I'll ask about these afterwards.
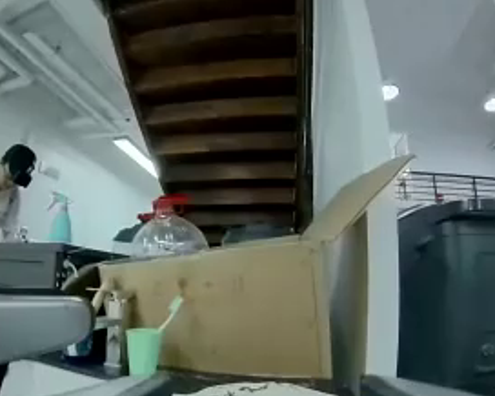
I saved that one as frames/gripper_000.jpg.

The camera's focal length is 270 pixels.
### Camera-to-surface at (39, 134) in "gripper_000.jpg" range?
2530 millimeters

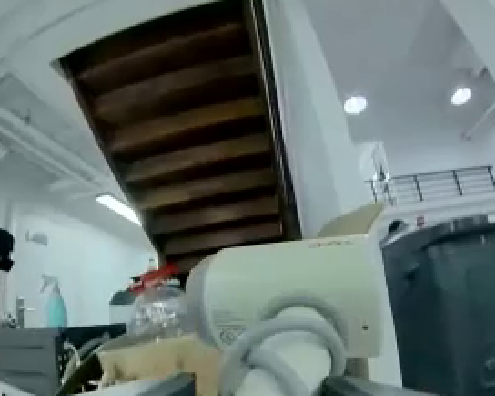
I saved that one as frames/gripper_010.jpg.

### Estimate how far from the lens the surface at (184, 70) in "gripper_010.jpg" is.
1796 millimeters

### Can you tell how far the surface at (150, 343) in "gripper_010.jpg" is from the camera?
553 millimeters

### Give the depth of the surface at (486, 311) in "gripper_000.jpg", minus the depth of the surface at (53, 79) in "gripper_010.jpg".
-929 millimeters

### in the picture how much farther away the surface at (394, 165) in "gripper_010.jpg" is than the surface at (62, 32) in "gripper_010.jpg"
5227 millimeters

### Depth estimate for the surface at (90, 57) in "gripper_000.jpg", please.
2146 millimeters

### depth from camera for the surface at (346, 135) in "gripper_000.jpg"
1093 millimeters

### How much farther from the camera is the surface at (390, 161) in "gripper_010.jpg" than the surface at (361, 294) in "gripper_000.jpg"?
5801 millimeters

